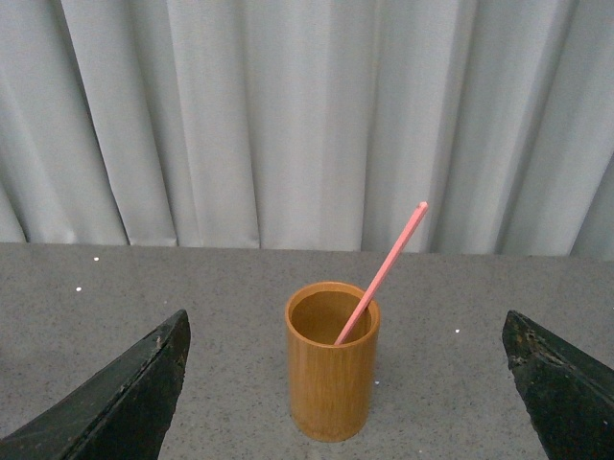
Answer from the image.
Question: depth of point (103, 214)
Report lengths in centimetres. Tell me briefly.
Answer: Somewhere near 61.6 centimetres.

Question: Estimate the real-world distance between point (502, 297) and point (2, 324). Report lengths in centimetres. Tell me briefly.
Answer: Best guess: 67.3 centimetres.

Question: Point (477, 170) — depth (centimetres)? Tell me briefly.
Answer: 60.0 centimetres or so.

